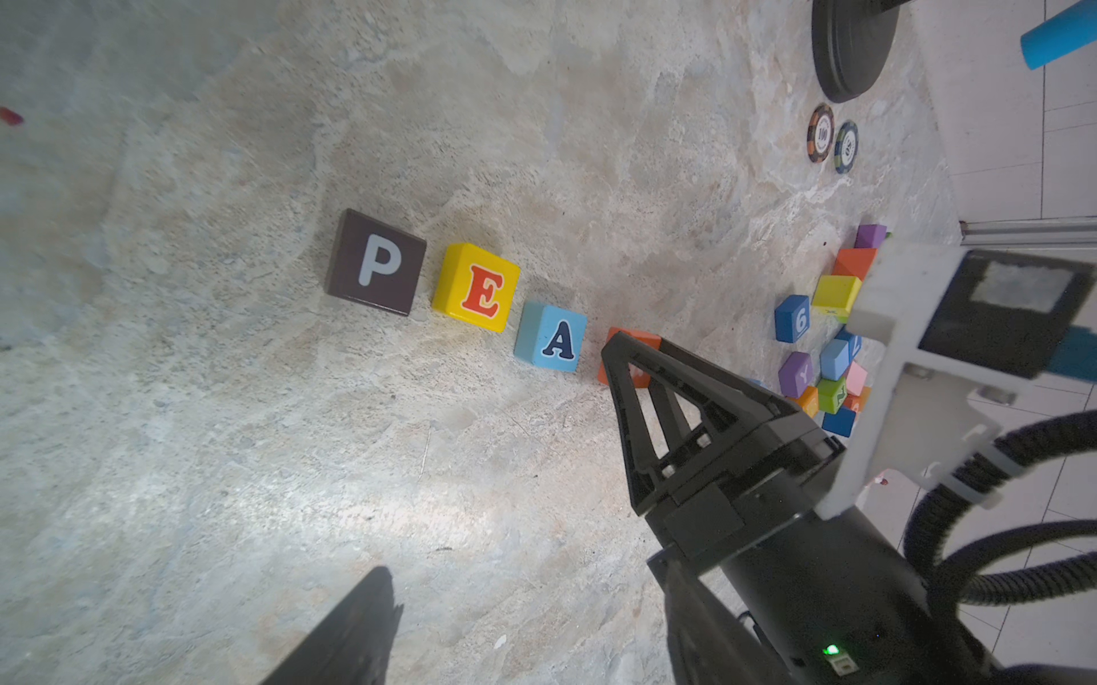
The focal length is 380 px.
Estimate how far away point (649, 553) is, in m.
0.305
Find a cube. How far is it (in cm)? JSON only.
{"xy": [550, 329], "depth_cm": 18.5}
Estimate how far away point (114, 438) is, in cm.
12.0
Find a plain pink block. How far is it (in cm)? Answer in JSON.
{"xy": [855, 377], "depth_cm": 43.5}
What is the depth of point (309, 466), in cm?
15.4
